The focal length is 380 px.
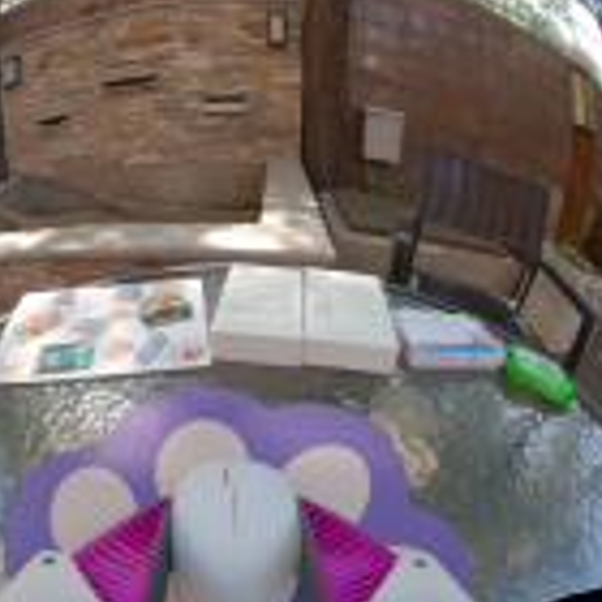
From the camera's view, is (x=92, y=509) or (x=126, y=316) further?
(x=126, y=316)

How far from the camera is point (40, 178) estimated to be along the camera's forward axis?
261.3 centimetres

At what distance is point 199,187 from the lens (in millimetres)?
2850

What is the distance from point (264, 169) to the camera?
282.1 centimetres

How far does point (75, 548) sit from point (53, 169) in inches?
135.53

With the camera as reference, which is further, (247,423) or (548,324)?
(548,324)

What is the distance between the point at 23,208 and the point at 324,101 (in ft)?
8.700

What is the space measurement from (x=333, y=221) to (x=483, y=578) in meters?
2.166

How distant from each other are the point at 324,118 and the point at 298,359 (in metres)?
2.658

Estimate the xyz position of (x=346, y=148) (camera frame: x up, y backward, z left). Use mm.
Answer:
(1247, -2879, -404)

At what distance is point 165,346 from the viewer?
0.983ft

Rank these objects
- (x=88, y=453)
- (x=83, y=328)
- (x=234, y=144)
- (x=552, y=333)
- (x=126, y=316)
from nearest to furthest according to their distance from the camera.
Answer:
(x=88, y=453) → (x=83, y=328) → (x=126, y=316) → (x=552, y=333) → (x=234, y=144)

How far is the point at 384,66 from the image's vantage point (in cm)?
262.3

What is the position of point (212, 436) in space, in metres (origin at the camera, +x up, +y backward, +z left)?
(-0.086, -0.224, 0.055)

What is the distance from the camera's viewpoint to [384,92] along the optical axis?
274.6 cm

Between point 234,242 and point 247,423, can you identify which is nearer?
point 247,423

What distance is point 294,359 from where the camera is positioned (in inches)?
11.64

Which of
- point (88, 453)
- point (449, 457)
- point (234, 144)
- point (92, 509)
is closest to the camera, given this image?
point (92, 509)

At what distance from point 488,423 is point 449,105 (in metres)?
3.358

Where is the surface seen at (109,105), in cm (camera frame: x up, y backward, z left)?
(165.0, -242.7, 140.5)

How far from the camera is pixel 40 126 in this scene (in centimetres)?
240.1

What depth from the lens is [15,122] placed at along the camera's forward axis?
2.313 meters

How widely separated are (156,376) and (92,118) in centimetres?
310.7
